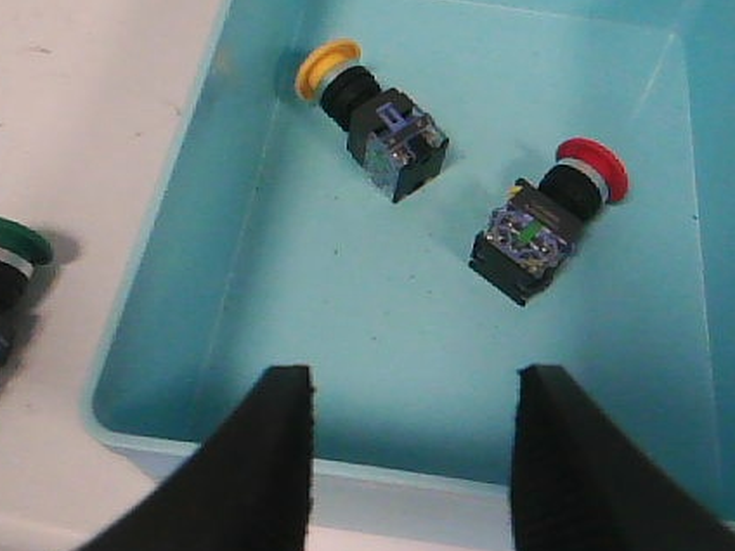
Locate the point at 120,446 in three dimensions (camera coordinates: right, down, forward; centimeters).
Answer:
(-7.0, 4.8, 25.1)

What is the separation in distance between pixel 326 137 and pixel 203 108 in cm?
11.9

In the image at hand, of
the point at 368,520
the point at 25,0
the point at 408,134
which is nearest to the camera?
the point at 368,520

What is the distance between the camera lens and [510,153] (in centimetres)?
42.8

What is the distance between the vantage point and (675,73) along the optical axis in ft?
1.500

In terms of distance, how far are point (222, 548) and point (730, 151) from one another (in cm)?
36.9

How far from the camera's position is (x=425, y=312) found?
38.1 cm

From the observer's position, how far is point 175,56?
45.3cm

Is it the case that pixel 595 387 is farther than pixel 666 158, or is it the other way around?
pixel 666 158

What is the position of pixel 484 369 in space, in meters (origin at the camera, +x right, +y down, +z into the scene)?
(0.050, 0.041, 0.368)

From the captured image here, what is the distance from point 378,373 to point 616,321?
111mm

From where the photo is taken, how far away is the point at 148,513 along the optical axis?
79 mm

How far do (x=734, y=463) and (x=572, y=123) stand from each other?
18.7 centimetres

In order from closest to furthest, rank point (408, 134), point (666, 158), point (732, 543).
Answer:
point (732, 543) → point (408, 134) → point (666, 158)

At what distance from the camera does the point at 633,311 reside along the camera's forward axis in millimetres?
386

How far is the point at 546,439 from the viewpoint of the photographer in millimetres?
96

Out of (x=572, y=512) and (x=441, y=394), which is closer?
(x=572, y=512)

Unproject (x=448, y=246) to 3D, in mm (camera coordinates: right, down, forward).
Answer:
(38, -13, 398)

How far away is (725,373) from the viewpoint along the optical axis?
35.8 centimetres

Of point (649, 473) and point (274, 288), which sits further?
point (274, 288)

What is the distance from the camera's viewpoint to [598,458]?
0.088 meters

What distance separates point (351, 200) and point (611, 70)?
16.8 cm

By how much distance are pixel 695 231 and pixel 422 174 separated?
0.449 feet
